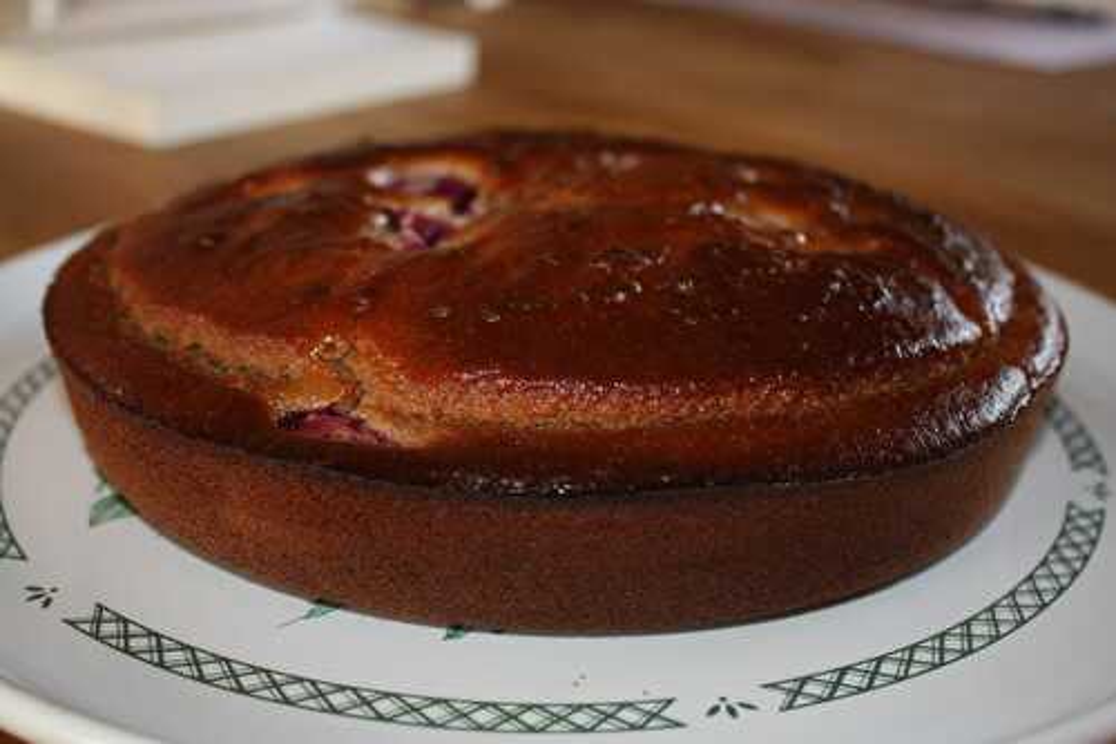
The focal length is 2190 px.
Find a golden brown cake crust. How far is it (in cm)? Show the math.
Pixel: (554, 376)
Edge pixels: (63, 367), (1045, 394)
Span in the image = √((1045 − 63)² + (394 − 367)²) = 982 px
Physical span ≈ 22.0 cm
Depth = focal length × physical span / span in the image = 2190 × 22.0 / 982 = 49.1 cm
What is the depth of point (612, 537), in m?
0.462
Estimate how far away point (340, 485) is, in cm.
46.3
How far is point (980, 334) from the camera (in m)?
0.527
